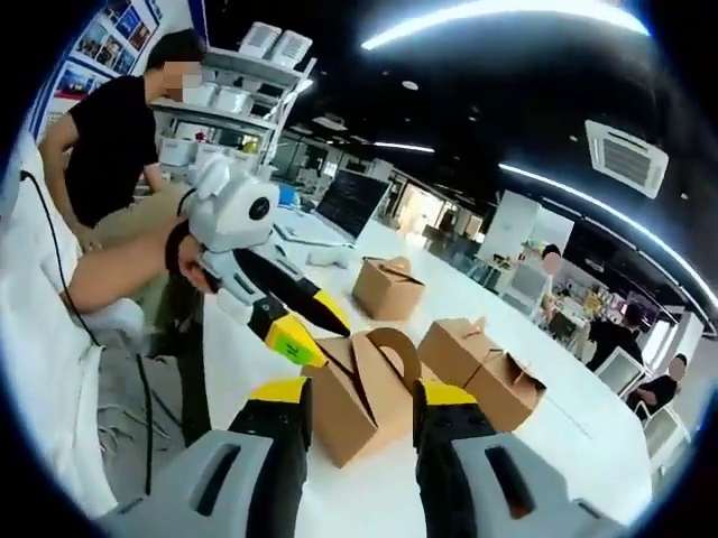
**Question:** The paper box at 387,291: how wide? Tell me briefly.
**Answer:** From the image, the width of the paper box at 387,291 is estimated at 13.7 centimetres.

**Question:** How far off is the dark monitor at 350,202 from whoever took this picture? Tell me briefly.
**Answer:** Along the camera's viewing axis, the dark monitor at 350,202 is 84.6 centimetres out.

